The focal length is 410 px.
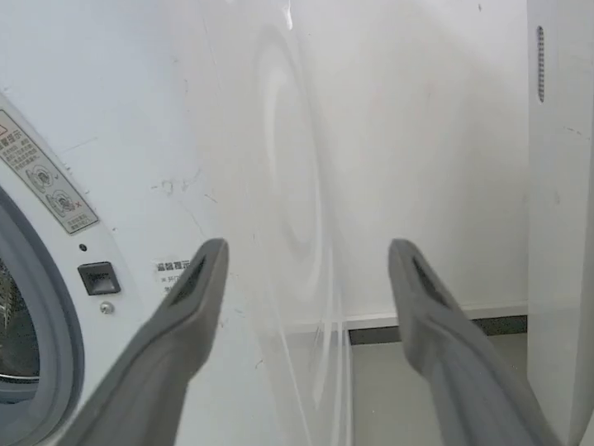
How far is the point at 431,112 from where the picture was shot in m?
0.67

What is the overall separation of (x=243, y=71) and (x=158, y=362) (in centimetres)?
26.6

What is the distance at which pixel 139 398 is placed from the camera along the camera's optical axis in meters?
0.07

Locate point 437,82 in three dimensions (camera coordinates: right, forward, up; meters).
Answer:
(0.227, 0.654, 0.227)

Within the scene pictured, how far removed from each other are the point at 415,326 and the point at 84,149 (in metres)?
0.19

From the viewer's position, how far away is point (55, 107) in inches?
7.95

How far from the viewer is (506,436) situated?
0.06m

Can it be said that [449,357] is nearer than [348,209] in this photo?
Yes

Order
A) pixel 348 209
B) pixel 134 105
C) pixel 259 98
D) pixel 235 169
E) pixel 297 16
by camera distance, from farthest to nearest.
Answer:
pixel 348 209 → pixel 297 16 → pixel 259 98 → pixel 235 169 → pixel 134 105

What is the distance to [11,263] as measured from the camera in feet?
0.86

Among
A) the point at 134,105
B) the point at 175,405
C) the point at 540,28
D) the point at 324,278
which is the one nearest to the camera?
the point at 175,405

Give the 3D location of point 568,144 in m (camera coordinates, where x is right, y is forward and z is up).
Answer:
(0.280, 0.412, 0.081)

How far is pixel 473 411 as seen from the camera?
6.9 centimetres

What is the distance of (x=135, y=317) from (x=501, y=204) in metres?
0.65

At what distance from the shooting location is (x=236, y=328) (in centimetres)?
24.1

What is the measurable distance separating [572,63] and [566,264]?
0.723 feet

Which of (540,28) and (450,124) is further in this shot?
(450,124)

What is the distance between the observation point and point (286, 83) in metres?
0.47

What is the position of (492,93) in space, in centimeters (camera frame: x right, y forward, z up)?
(31.5, 65.0, 20.8)

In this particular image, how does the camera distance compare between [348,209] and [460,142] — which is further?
[348,209]

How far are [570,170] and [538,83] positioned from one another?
11.7cm

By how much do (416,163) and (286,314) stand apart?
469 millimetres

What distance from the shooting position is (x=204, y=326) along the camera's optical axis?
8.5 cm
